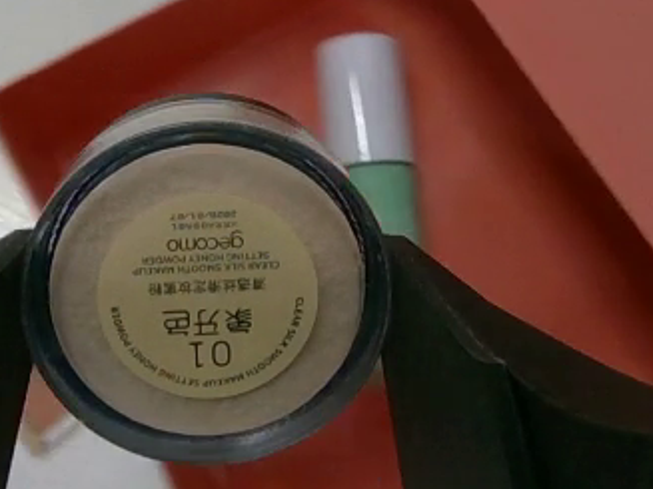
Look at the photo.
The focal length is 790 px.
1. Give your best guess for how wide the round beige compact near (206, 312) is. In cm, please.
6.0 cm.
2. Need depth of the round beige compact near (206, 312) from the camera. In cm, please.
12.7 cm.
